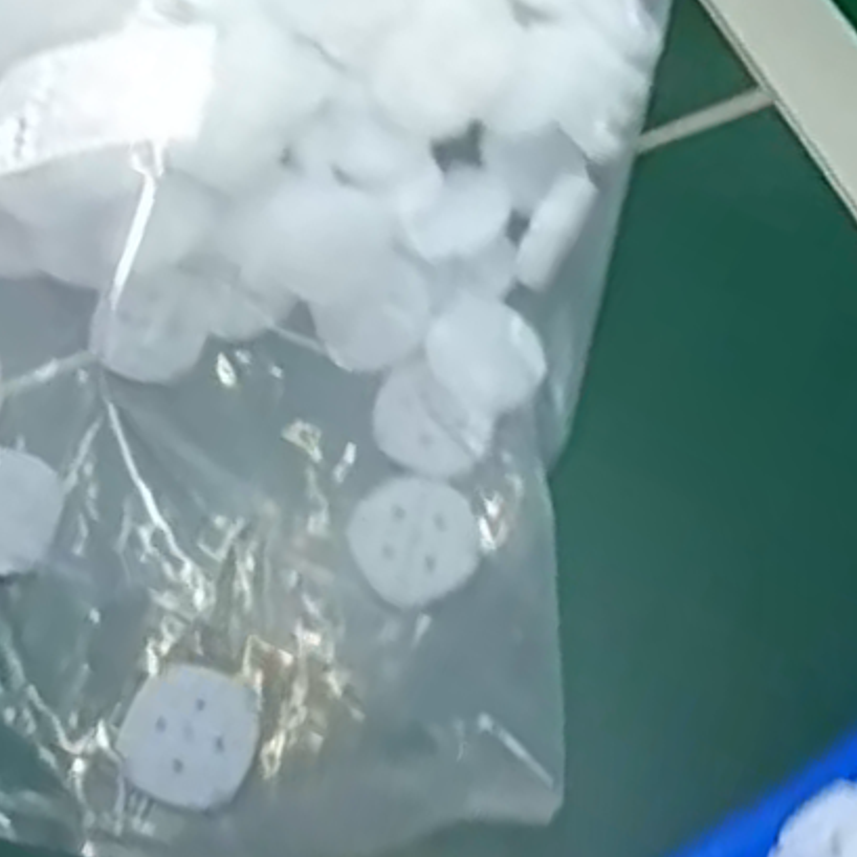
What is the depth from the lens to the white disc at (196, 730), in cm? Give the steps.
Edge pixels: (189, 665), (189, 813)
Real size parallel to the image plane ≈ 4.0 cm
Size in the image = 813 − 665 = 148 px
Focal length ≈ 1400 px
Distance from the camera = focal length × real size ÷ size in the image = 1400 × 4.0 ÷ 148 = 37.8 cm
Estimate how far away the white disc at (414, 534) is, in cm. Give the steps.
Edge pixels: (347, 542), (484, 542)
Real size parallel to the image plane ≈ 3.9 cm
Size in the image = 484 − 347 = 137 px
Distance from the camera = focal length × real size ÷ size in the image = 1400 × 3.9 ÷ 137 = 39.9 cm
